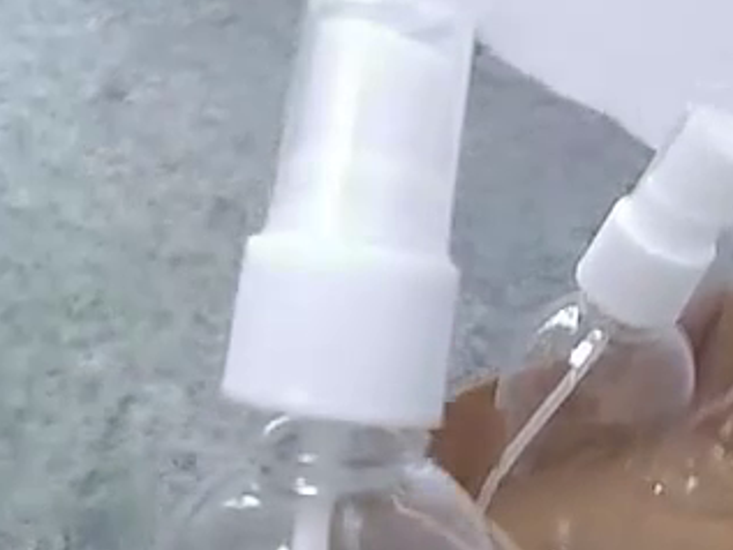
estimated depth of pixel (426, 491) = 0.114 m.
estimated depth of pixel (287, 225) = 0.107 m.
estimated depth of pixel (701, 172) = 0.201 m.
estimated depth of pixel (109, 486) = 0.297 m.
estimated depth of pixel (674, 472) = 0.341 m.
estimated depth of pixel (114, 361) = 0.341 m.
